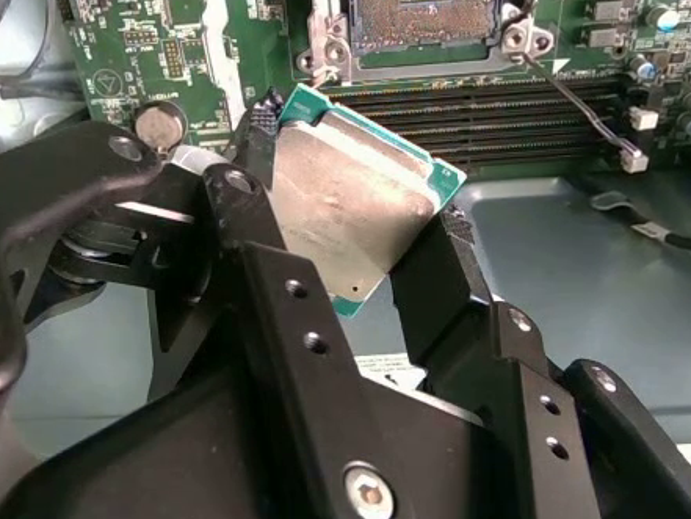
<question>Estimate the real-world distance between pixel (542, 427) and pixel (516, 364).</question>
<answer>15 millimeters.</answer>
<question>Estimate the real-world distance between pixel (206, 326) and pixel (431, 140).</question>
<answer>194 millimeters.</answer>
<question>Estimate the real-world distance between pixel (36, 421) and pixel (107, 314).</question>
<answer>50 millimeters.</answer>
